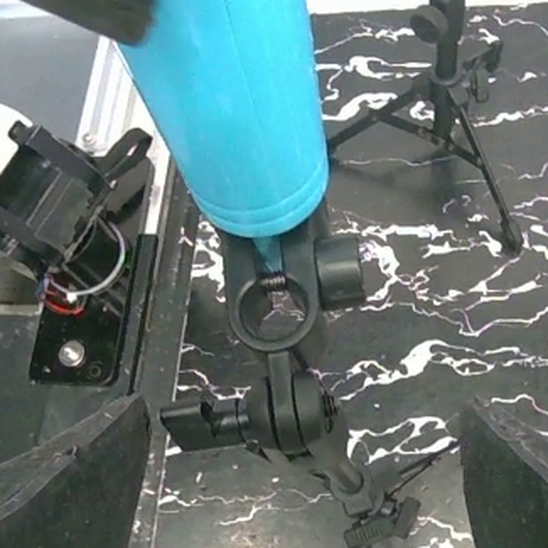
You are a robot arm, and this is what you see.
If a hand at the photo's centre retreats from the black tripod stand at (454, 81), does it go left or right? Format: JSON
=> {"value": "left"}
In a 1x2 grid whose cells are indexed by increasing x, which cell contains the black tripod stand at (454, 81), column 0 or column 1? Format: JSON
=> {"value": "column 1"}
